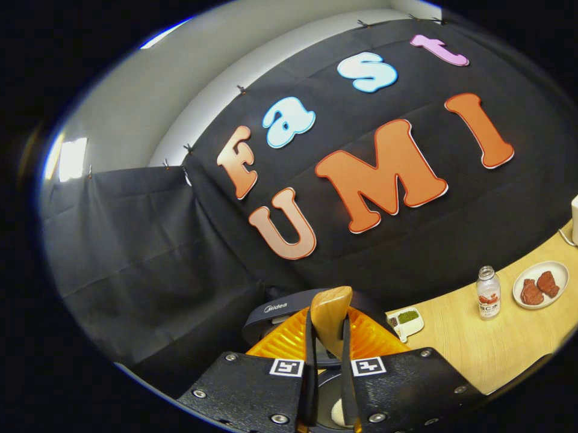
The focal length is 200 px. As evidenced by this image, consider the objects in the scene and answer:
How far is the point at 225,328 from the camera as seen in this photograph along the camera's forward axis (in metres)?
0.677

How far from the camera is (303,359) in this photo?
2.63 inches

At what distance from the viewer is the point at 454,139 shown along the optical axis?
0.375m

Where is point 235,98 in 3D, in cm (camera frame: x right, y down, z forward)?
(-32.0, -70.0, 82.0)

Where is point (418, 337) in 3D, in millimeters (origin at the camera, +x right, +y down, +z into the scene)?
(359, 417, 364)

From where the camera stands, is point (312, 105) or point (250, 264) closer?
point (312, 105)

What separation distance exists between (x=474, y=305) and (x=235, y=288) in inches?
38.71

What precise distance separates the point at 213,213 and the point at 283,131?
625 millimetres

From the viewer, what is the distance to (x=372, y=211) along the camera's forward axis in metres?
0.582

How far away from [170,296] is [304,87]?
1.097 metres

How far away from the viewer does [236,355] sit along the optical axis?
0.214 ft

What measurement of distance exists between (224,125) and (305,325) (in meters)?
1.056

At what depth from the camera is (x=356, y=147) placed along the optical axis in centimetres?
56.1

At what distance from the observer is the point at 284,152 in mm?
721

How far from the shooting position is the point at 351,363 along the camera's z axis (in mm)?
57

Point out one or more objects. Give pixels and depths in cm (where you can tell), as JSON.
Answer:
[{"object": "small bottle", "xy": [487, 293]}, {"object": "wooden table", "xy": [504, 343]}, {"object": "open lid", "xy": [275, 313], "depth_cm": 20.3}]

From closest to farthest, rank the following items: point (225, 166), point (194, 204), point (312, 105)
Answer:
point (312, 105) → point (225, 166) → point (194, 204)

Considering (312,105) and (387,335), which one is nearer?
(387,335)
